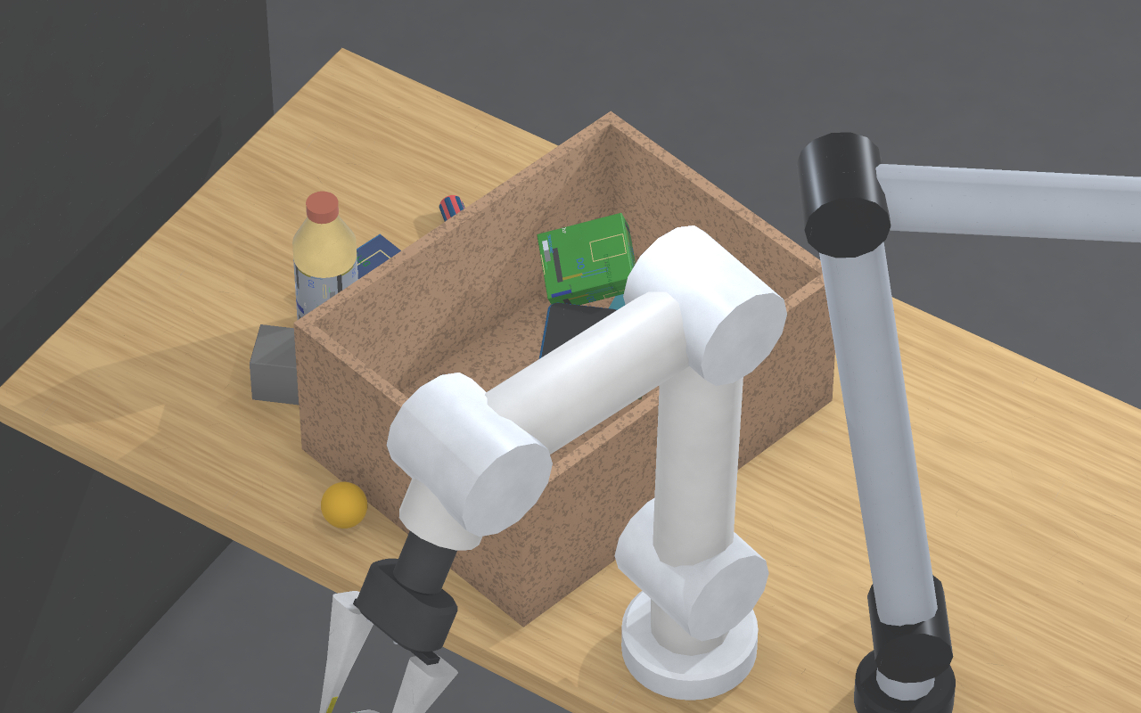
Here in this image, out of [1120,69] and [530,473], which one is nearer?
[530,473]

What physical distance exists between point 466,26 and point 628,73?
22.0 centimetres

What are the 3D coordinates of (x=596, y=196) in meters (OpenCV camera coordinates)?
(0.025, -0.153, 4.325)

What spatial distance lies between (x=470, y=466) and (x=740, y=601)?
17.01 inches

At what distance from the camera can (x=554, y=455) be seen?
420.7 centimetres

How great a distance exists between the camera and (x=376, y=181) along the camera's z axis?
4461mm

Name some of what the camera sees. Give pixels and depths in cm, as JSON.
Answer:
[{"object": "bottle", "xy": [323, 254], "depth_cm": 421.0}, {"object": "ball", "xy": [344, 504], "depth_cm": 411.9}]

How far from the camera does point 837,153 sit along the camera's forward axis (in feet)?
11.58

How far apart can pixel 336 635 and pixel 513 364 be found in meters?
0.59

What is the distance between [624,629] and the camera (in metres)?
4.02

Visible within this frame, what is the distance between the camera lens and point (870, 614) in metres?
3.94

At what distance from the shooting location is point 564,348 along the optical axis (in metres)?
3.69

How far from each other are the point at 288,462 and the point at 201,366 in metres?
0.15

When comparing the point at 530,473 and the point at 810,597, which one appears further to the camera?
the point at 810,597

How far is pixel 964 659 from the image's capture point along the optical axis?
4043 mm

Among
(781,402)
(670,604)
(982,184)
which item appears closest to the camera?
(982,184)

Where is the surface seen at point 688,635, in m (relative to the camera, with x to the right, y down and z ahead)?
(0.104, 0.245, 3.980)

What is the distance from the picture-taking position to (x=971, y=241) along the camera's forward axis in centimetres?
541.2
